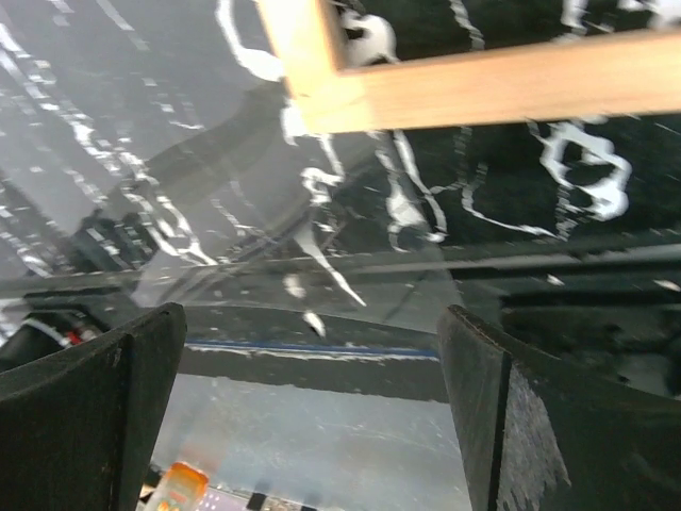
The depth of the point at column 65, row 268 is 40 centimetres.
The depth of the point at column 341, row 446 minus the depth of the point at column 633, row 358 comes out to 24 centimetres.
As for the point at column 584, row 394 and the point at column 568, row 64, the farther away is the point at column 568, row 64.
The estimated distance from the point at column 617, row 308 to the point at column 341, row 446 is 33 centimetres.
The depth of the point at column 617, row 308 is 21 centimetres.
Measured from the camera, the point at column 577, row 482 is 7 centimetres away.
